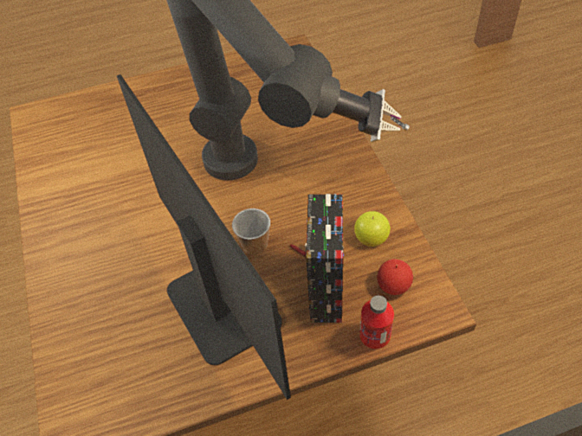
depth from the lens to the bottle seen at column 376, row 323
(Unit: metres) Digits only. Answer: 1.12
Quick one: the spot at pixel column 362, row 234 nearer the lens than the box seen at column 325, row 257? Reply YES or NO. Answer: NO.
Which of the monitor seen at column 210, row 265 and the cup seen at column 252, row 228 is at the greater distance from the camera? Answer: cup
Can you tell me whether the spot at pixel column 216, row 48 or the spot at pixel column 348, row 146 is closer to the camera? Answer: spot at pixel column 216, row 48
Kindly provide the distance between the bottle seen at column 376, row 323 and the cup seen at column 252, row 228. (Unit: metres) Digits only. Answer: 0.38
